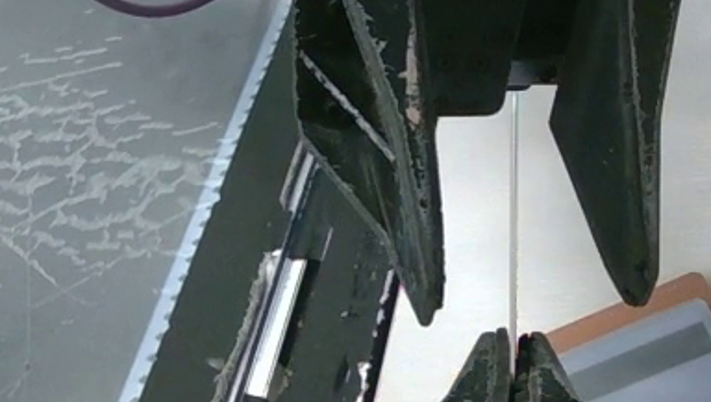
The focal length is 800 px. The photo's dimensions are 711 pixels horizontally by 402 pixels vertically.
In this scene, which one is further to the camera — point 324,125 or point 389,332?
point 389,332

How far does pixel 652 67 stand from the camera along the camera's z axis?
0.181 m

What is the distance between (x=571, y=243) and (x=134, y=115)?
0.307 m

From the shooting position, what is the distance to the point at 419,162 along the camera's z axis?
172mm

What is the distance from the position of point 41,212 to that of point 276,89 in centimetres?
15.6

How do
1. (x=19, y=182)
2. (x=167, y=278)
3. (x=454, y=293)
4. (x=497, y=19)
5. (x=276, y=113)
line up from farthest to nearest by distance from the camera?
(x=19, y=182) > (x=276, y=113) > (x=167, y=278) > (x=454, y=293) > (x=497, y=19)

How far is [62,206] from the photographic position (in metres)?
0.506

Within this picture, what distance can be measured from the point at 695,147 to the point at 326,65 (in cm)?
19.4

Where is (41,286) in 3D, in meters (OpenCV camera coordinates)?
(-0.164, 0.047, 0.469)

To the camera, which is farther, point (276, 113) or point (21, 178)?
point (21, 178)

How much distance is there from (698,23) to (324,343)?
0.762 ft

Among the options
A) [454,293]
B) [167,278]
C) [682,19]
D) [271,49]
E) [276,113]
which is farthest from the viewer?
[271,49]

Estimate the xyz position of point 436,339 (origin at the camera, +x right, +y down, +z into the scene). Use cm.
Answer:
(3.4, 5.8, 33.3)

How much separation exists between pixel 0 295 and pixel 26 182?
0.277 ft

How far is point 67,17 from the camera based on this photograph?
0.648m

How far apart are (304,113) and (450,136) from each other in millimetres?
187

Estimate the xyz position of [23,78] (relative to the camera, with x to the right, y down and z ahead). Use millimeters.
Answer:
(-225, -83, 622)

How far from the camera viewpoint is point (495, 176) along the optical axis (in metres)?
0.371

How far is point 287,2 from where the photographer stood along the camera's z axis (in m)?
0.531

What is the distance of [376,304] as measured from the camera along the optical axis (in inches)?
14.11

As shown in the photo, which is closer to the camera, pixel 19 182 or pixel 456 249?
pixel 456 249

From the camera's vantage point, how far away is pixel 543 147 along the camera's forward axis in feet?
1.206

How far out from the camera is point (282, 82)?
482mm
